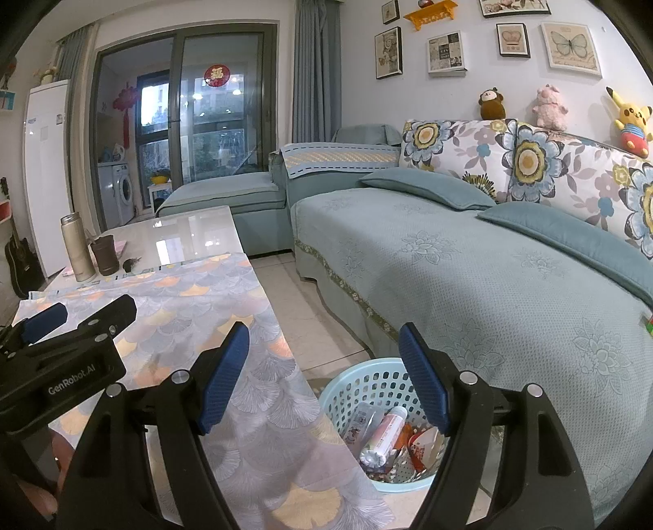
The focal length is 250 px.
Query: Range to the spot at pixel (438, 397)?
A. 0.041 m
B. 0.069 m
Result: B
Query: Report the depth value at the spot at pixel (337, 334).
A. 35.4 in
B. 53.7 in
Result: A
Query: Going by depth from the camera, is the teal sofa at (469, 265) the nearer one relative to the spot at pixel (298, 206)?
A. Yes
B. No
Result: A
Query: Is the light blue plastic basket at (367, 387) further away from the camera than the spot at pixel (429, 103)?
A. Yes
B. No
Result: B
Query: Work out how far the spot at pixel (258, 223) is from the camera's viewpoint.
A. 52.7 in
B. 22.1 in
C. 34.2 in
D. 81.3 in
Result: A
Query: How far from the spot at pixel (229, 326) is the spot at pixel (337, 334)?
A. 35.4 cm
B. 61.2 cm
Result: B
